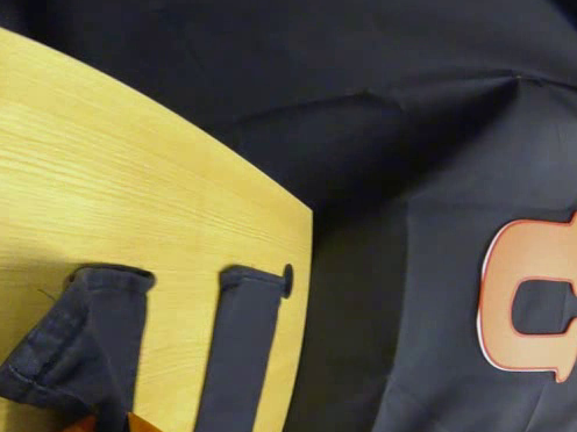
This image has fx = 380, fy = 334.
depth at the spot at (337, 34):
0.598 m
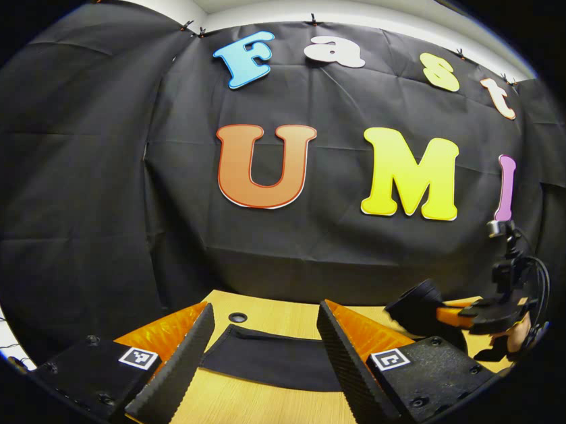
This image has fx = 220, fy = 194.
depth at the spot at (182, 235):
0.678 m
